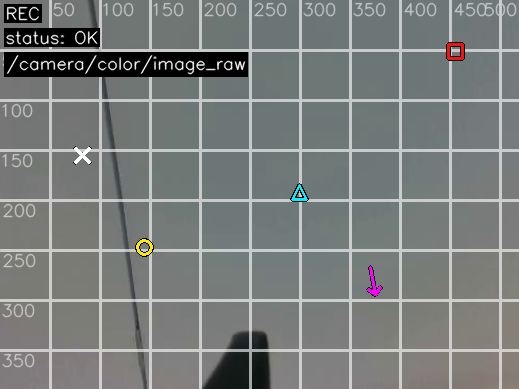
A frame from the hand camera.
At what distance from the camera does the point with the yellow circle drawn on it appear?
52.1 cm.

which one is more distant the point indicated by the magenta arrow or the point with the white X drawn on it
The point indicated by the magenta arrow is further away.

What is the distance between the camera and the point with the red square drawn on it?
43.4 cm or so.

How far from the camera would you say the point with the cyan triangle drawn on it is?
49.5 cm from the camera.

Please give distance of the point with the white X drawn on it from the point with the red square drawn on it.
Estimated: 27.2 cm.

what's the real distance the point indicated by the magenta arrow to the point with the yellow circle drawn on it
The distance is about 20.0 cm.

